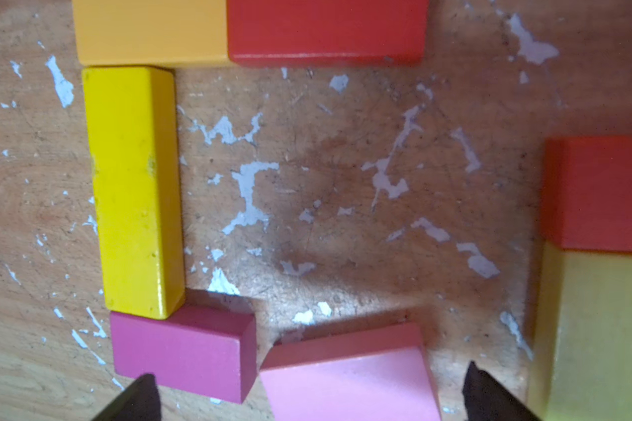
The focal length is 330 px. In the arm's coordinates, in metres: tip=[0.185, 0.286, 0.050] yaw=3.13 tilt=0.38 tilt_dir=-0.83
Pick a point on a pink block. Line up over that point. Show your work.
Pink block: at (348, 389)
Where the gripper would land: (340, 321)
Offset right in the picture: about 0.005 m
Offset up in the picture: about -0.017 m
Picture right, in the arm's axes = (cos(yaw), sin(yaw)) = (cos(3.13), sin(3.13)) = (-1.000, 0.012)
Picture up, in the arm's axes = (-sin(yaw), cos(yaw)) = (-0.012, -1.000)
Move = offset right * picture right + offset up * picture up = 0.005 * (-1.000, 0.012) + (-0.017) * (-0.012, -1.000) = (-0.005, 0.017) m
Target = tip + move = (0.185, 0.286) + (-0.005, 0.017) = (0.180, 0.303) m
Distance to move = sqrt((-0.005)^2 + 0.017^2) = 0.018 m
Lined up before the move (within 0.02 m)? 0.018 < 0.02, so yes
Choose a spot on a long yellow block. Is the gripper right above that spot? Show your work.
Long yellow block: at (134, 190)
Where the gripper would land: (340, 321)
Offset right in the picture: about -0.078 m
Offset up in the picture: about 0.047 m
Picture right, in the arm's axes = (cos(yaw), sin(yaw)) = (cos(3.13), sin(3.13)) = (-1.000, 0.012)
Picture up, in the arm's axes = (-sin(yaw), cos(yaw)) = (-0.012, -1.000)
Move = offset right * picture right + offset up * picture up = -0.078 * (-1.000, 0.012) + 0.047 * (-0.012, -1.000) = (0.077, -0.048) m
Target = tip + move = (0.185, 0.286) + (0.077, -0.048) = (0.262, 0.238) m
Distance to move = sqrt(0.077^2 + (-0.048)^2) = 0.091 m
Lined up (within 0.02 m)? 0.091 >= 0.02, so no
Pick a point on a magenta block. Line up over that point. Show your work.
Magenta block: at (180, 353)
Where the gripper would land: (340, 321)
Offset right in the picture: about -0.062 m
Offset up in the picture: about -0.014 m
Picture right, in the arm's axes = (cos(yaw), sin(yaw)) = (cos(3.13), sin(3.13)) = (-1.000, 0.012)
Picture up, in the arm's axes = (-sin(yaw), cos(yaw)) = (-0.012, -1.000)
Move = offset right * picture right + offset up * picture up = -0.062 * (-1.000, 0.012) + (-0.014) * (-0.012, -1.000) = (0.062, 0.013) m
Target = tip + move = (0.185, 0.286) + (0.062, 0.013) = (0.247, 0.299) m
Distance to move = sqrt(0.062^2 + 0.013^2) = 0.063 m
Lined up before the move (within 0.02 m)? 0.063 >= 0.02, so no
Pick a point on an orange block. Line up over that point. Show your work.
Orange block: at (149, 9)
Where the gripper would land: (340, 321)
Offset right in the picture: about -0.064 m
Offset up in the picture: about 0.105 m
Picture right, in the arm's axes = (cos(yaw), sin(yaw)) = (cos(3.13), sin(3.13)) = (-1.000, 0.012)
Picture up, in the arm's axes = (-sin(yaw), cos(yaw)) = (-0.012, -1.000)
Move = offset right * picture right + offset up * picture up = -0.064 * (-1.000, 0.012) + 0.105 * (-0.012, -1.000) = (0.063, -0.106) m
Target = tip + move = (0.185, 0.286) + (0.063, -0.106) = (0.248, 0.180) m
Distance to move = sqrt(0.063^2 + (-0.106)^2) = 0.123 m
Lined up before the move (within 0.02 m)? 0.123 >= 0.02, so no
